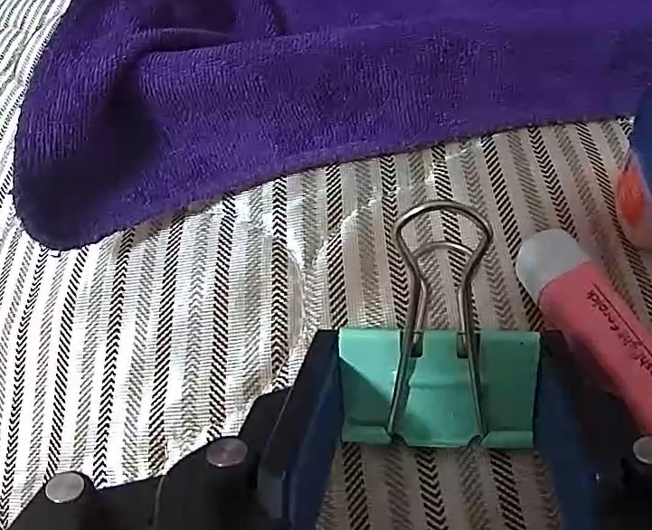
Judging by eye, the surface at 530,503 is 4.1 inches from the camera.
The camera's distance to the surface at 573,165 comes out to 5.9 inches.
The surface at 243,330 lies at roughly 5.5 inches from the camera.
The range offset of the surface at 158,218 beyond the surface at 259,449 is 3.2 inches.
From where the picture was taken, the surface at 447,368 is about 4.3 inches away.
